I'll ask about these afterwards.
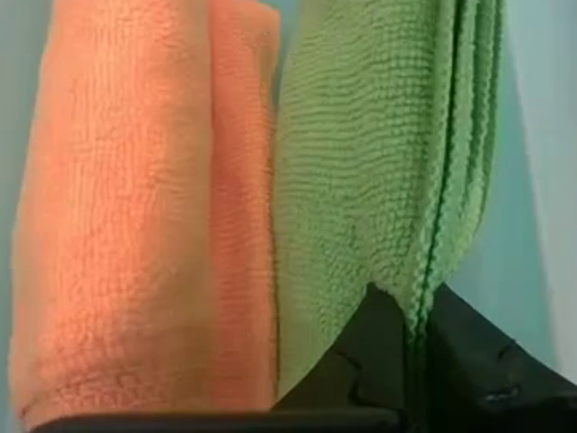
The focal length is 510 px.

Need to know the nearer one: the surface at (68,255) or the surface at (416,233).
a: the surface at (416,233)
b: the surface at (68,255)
a

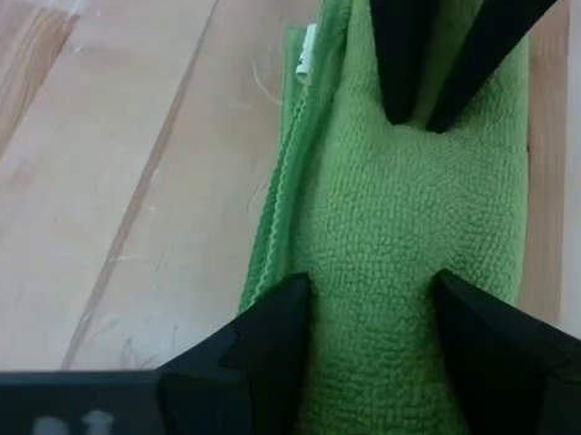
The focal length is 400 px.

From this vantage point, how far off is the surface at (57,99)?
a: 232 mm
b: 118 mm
b

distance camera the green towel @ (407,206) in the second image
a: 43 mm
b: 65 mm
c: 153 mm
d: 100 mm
d

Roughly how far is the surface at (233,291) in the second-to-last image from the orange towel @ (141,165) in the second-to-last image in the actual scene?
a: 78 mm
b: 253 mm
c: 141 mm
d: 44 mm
d

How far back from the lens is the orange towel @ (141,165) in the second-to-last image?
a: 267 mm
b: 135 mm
b

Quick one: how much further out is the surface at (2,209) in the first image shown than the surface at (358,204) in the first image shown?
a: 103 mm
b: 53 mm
b

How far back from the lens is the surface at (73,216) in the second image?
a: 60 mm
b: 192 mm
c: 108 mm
c

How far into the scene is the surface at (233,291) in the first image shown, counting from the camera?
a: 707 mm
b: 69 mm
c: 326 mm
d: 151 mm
d

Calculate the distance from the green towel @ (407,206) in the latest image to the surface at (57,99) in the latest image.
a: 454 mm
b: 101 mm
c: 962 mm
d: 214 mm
b

